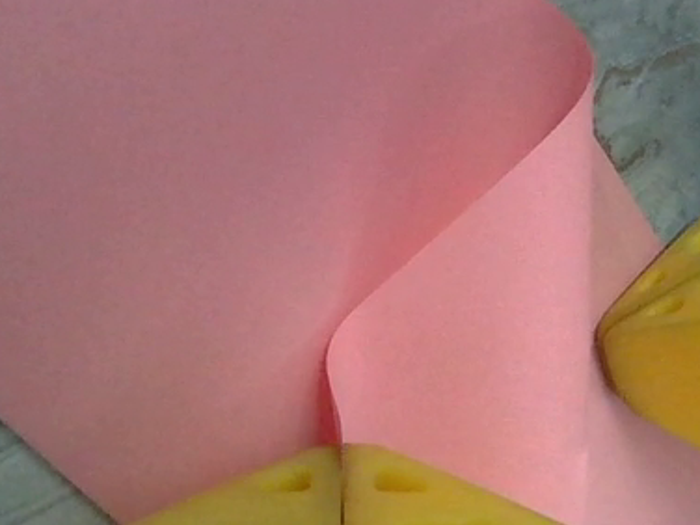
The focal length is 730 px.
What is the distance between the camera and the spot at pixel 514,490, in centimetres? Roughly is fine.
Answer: 12 cm
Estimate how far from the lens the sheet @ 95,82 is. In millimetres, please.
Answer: 83 mm
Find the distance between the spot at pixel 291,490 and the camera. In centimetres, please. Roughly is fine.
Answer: 8 cm
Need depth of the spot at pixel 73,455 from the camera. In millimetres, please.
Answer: 81 mm
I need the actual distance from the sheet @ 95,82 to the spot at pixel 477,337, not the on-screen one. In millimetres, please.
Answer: 67 mm
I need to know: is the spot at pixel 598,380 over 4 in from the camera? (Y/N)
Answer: Y
